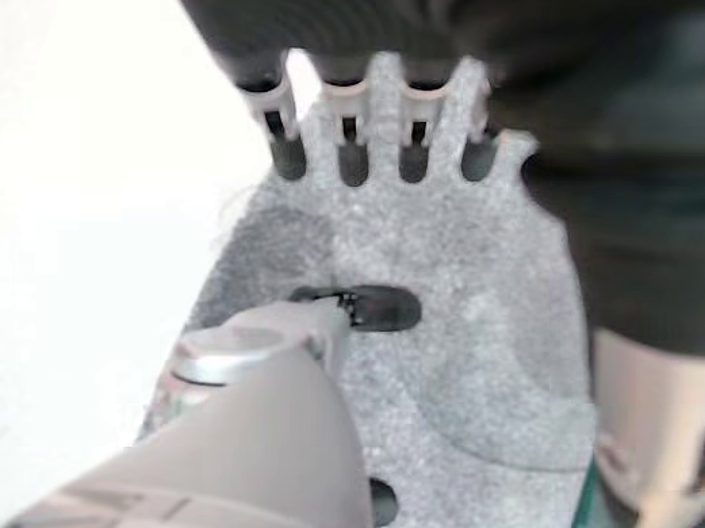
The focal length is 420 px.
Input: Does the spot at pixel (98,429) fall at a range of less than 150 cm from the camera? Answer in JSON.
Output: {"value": true}
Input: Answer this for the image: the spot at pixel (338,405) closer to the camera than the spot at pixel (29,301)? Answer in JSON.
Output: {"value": true}
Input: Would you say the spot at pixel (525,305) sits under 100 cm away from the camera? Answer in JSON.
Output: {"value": true}
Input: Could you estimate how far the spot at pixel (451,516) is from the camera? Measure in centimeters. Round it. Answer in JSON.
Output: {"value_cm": 65}
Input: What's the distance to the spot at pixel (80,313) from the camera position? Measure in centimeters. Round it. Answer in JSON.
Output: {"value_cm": 67}
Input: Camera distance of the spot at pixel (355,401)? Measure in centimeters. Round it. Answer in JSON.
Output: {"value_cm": 65}
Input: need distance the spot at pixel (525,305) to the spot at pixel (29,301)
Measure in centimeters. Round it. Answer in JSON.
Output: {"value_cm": 75}
